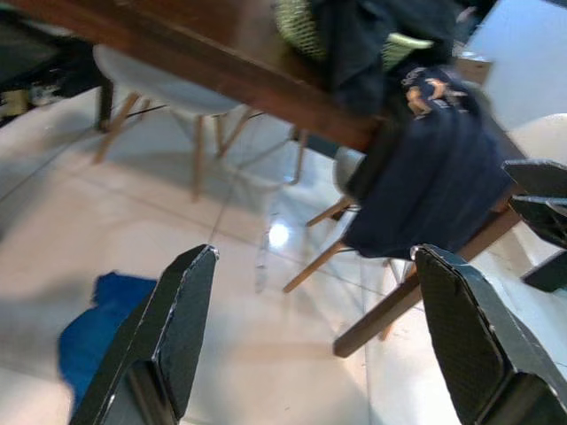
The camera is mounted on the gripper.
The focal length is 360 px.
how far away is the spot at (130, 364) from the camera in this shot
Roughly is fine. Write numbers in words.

seven centimetres

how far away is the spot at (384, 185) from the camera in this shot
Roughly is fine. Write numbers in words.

fifty-eight centimetres

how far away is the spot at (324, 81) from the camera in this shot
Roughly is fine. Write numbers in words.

fifty-five centimetres

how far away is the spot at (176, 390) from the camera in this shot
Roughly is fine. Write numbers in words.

seven centimetres

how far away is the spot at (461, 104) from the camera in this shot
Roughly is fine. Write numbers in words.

fifty-four centimetres

